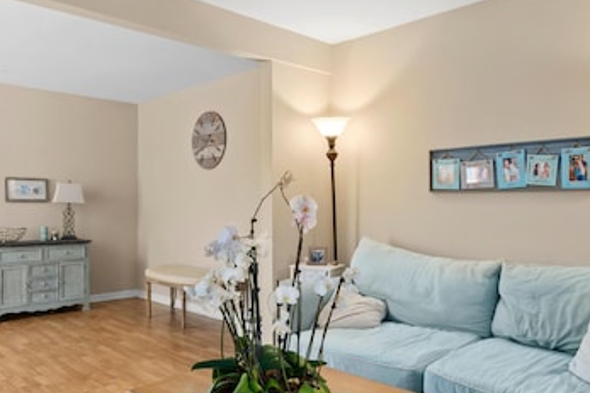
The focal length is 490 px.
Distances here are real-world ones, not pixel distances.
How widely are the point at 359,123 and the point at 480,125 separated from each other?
1.02 meters

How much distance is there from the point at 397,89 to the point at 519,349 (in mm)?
2066

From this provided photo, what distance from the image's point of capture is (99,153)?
6.06m

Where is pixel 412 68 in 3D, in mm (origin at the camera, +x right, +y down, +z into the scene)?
(852, -910, 3551)

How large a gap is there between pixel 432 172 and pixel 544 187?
2.47 feet

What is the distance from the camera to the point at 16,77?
5.17 meters

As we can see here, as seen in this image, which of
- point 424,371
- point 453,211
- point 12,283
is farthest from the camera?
point 12,283

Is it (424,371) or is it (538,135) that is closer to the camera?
(424,371)

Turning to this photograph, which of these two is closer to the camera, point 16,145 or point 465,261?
point 465,261

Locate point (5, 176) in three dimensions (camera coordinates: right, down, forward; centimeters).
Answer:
(-306, -20, 542)

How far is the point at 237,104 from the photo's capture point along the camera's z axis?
4.94 metres

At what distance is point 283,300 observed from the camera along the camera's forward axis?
1.39m

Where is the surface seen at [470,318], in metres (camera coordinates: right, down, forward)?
(0.95, 0.67, 2.59)

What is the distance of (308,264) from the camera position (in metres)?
3.68

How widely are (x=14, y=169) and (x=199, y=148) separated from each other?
2.01m

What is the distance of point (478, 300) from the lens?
2587 millimetres

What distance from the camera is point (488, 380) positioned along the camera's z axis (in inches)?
75.6

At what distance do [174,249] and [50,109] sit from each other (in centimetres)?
207

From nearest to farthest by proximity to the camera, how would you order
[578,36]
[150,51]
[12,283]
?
[578,36]
[150,51]
[12,283]

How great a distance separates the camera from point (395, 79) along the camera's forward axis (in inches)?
144

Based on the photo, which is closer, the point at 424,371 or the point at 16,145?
the point at 424,371

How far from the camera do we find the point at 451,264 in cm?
283

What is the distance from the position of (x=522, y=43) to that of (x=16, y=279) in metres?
5.01
